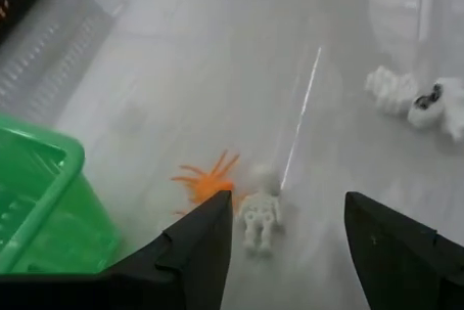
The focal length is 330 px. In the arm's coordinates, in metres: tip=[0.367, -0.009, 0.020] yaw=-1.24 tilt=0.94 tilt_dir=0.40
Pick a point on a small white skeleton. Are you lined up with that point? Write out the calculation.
Small white skeleton: at (260, 215)
Going straight down, the gripper lands at: (291, 230)
Offset right in the picture ≈ -0.012 m
Offset up in the picture ≈ 0.004 m
Picture right, in the arm's axes = (cos(yaw), sin(yaw)) = (cos(-1.24), sin(-1.24)) = (0.325, -0.946)
Picture up, in the arm's axes = (-sin(yaw), cos(yaw)) = (0.946, 0.325)
Move = offset right × picture right + offset up × picture up = -0.012 × (0.325, -0.946) + 0.004 × (0.946, 0.325) = (0.000, 0.013) m
New position = tip + move = (0.367, -0.009) + (0.000, 0.013) = (0.367, 0.004) m
Distance to move = √(0.000² + 0.013²) = 0.013 m
Lined up (within 0.02 m)? 0.013 < 0.02, so yes
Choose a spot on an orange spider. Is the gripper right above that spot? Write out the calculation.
Orange spider: at (202, 186)
Going straight down, the gripper lands at: (291, 230)
Offset right in the picture ≈ -0.037 m
Offset up in the picture ≈ 0.020 m
Picture right, in the arm's axes = (cos(yaw), sin(yaw)) = (cos(-1.24), sin(-1.24)) = (0.325, -0.946)
Picture up, in the arm's axes = (-sin(yaw), cos(yaw)) = (0.946, 0.325)
Move = offset right × picture right + offset up × picture up = -0.037 × (0.325, -0.946) + 0.020 × (0.946, 0.325) = (0.007, 0.042) m
New position = tip + move = (0.367, -0.009) + (0.007, 0.042) = (0.374, 0.033) m
Distance to move = √(0.007² + 0.042²) = 0.043 m
Lined up (within 0.02 m)? 0.043 ≥ 0.02, so no
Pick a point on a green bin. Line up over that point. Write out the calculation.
Green bin: at (12, 194)
Going straight down, the gripper lands at: (291, 230)
Offset right in the picture ≈ -0.126 m
Offset up in the picture ≈ 0.020 m
Picture right, in the arm's axes = (cos(yaw), sin(yaw)) = (cos(-1.24), sin(-1.24)) = (0.325, -0.946)
Picture up, in the arm's axes = (-sin(yaw), cos(yaw)) = (0.946, 0.325)
Move = offset right × picture right + offset up × picture up = -0.126 × (0.325, -0.946) + 0.020 × (0.946, 0.325) = (-0.022, 0.126) m
New position = tip + move = (0.367, -0.009) + (-0.022, 0.126) = (0.345, 0.117) m
Distance to move = √((-0.022)² + 0.126²) = 0.128 m
Already lined up (within 0.02 m)? 0.128 ≥ 0.02, so no
